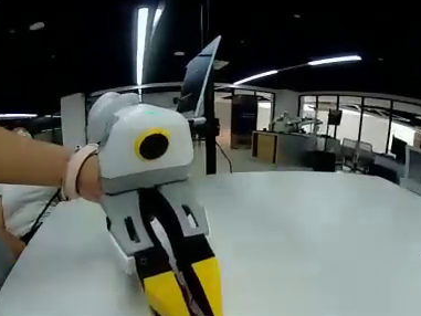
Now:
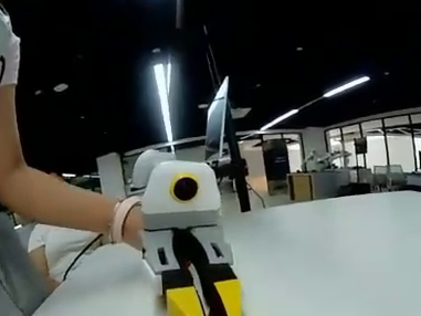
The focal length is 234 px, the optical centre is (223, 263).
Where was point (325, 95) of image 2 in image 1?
[310, 63]
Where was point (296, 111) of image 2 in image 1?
[275, 71]
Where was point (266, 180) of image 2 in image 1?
[230, 133]
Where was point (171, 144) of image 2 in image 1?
[139, 87]
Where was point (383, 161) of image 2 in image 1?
[354, 136]
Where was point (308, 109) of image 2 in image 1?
[288, 73]
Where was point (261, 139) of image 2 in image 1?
[232, 93]
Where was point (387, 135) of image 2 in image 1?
[364, 113]
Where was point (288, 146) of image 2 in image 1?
[259, 103]
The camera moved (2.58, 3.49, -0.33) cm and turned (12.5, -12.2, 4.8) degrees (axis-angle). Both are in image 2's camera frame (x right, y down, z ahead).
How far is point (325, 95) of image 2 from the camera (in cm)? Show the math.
In image 1: (310, 63)
Lens distortion: too large to triangulate
Depth by eye ≈ 377.6 cm
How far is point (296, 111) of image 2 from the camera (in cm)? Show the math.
In image 1: (275, 71)
Lens distortion: too large to triangulate
Depth by eye ≈ 480.8 cm
